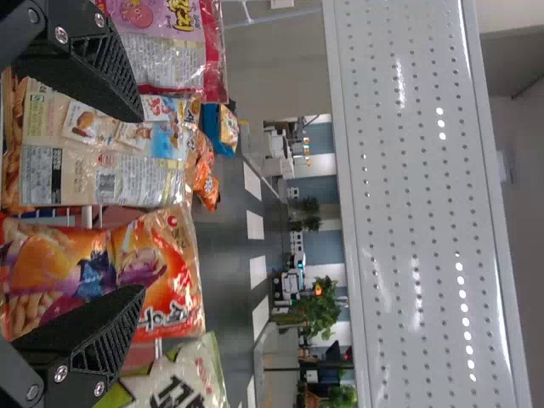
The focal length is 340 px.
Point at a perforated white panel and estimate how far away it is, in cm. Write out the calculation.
Location: (417, 204)
Edge pixels: (341, 211), (501, 197)
Size in the image = √((501 - 341)² + (211 - 197)²) = 161 px
Real size ≈ 19.1 cm
Distance = focal length × real size / size in the image = 340 × 19.1 / 161 = 40.3 cm
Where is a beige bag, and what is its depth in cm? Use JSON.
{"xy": [102, 162], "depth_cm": 36.4}
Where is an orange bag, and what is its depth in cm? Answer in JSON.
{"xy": [127, 263], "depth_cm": 35.8}
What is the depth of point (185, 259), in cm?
39.2
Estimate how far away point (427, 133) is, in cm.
40.7
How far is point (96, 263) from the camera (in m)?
0.341
